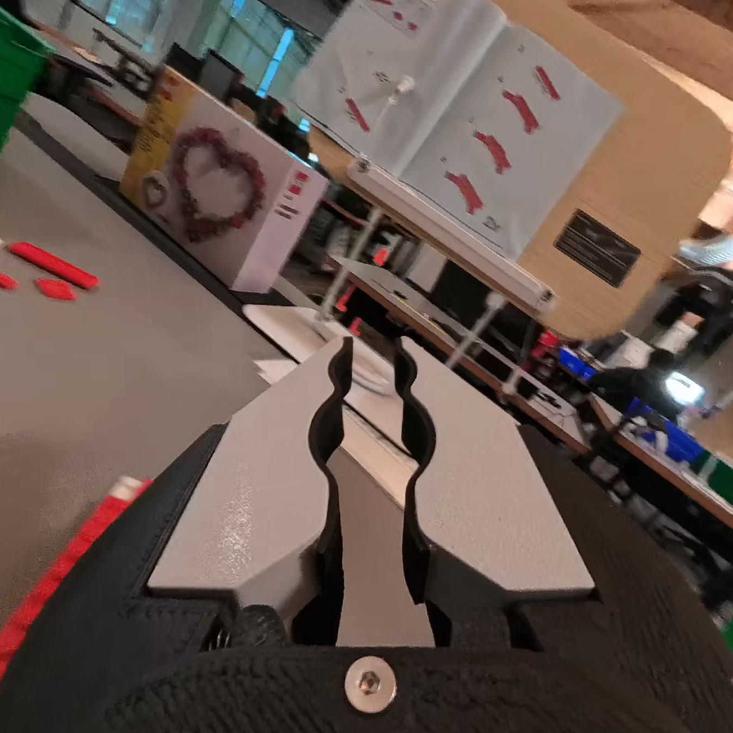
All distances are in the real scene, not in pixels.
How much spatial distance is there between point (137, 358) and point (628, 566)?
269 millimetres

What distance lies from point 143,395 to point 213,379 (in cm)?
5.7

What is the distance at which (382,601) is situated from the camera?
0.698 ft

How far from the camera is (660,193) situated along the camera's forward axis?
1.273 feet

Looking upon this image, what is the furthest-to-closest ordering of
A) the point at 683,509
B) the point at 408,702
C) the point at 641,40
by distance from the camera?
the point at 641,40 > the point at 683,509 > the point at 408,702

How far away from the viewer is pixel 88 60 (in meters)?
2.453

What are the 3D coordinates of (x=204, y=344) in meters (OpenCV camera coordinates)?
(-0.119, -0.015, 0.326)

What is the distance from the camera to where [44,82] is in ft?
7.392

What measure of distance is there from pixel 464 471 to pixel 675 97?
0.469 m

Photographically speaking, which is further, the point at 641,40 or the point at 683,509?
the point at 641,40

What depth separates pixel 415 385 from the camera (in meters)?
0.108

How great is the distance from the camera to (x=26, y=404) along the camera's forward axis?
19.3 centimetres

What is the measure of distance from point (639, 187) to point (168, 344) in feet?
1.343

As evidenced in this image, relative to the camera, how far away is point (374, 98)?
39.7cm

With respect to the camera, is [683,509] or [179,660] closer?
[179,660]

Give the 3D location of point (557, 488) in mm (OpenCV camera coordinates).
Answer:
(35, 23, 79)

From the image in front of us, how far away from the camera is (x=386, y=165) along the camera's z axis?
0.394 metres
